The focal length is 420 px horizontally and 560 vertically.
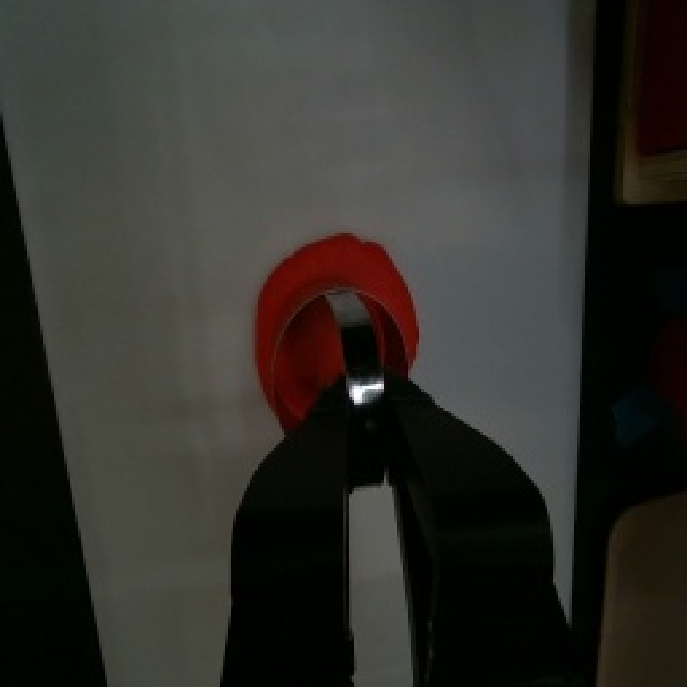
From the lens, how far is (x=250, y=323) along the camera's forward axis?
213 millimetres

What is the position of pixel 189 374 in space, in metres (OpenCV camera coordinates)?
(-0.078, 0.012, 0.213)

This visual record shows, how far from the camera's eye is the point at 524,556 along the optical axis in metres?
0.071

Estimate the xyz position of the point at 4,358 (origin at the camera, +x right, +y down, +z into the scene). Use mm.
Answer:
(-163, 5, 200)

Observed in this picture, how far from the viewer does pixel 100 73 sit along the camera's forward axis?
0.185 m

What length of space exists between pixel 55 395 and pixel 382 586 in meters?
0.192

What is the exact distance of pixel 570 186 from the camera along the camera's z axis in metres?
0.222

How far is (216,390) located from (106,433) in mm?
58

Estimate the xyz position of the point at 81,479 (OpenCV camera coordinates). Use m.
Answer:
(-0.135, 0.052, 0.215)

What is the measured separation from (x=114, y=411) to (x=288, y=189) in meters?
0.122

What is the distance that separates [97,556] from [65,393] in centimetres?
7.0

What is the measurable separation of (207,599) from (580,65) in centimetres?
29.2

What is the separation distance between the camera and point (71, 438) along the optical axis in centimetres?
21.1

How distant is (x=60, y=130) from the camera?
187mm

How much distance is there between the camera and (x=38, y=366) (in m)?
0.203

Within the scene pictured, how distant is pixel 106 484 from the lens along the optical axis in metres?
0.217

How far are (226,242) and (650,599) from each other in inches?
12.14

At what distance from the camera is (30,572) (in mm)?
220
